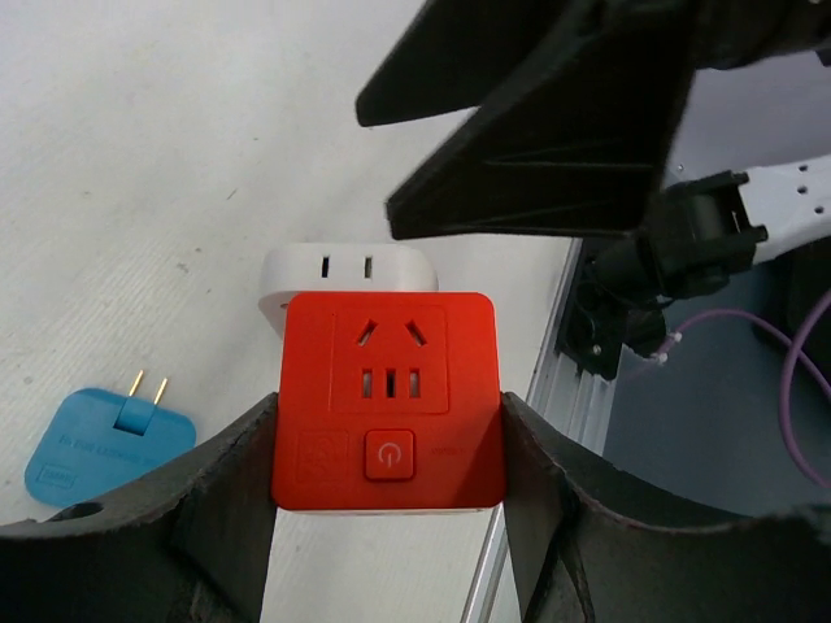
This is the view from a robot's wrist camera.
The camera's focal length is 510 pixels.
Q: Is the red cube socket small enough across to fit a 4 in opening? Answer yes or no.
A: yes
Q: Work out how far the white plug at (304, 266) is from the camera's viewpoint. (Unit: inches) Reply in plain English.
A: Roughly 6.3 in from the viewpoint.
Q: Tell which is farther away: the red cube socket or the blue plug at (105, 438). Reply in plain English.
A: The farther one is the blue plug.
